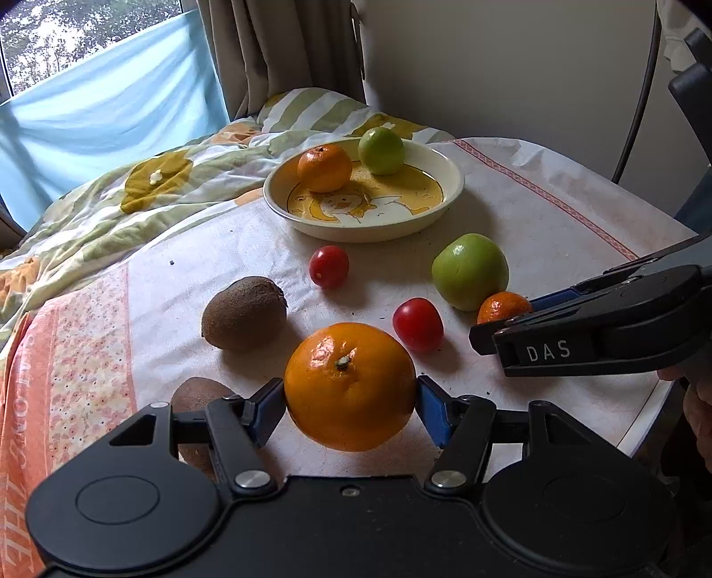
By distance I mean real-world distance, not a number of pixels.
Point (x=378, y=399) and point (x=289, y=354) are 0.11 meters apart.
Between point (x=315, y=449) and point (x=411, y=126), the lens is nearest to point (x=315, y=449).
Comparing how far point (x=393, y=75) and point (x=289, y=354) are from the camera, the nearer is point (x=289, y=354).
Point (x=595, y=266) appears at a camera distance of 0.25 meters.
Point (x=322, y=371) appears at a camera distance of 0.13 meters.
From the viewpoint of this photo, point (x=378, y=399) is 0.12 meters away.
